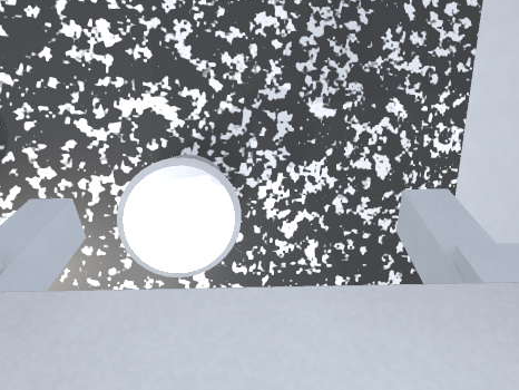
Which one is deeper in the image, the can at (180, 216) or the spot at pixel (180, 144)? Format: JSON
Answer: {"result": "spot at pixel (180, 144)"}
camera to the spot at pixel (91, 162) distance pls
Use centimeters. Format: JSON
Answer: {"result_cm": 29.0}
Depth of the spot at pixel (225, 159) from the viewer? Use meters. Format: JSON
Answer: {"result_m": 0.307}
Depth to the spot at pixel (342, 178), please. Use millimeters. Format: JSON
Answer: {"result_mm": 328}
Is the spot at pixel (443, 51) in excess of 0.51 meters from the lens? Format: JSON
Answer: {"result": false}
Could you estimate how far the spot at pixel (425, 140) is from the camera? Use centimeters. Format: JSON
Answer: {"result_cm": 33.6}
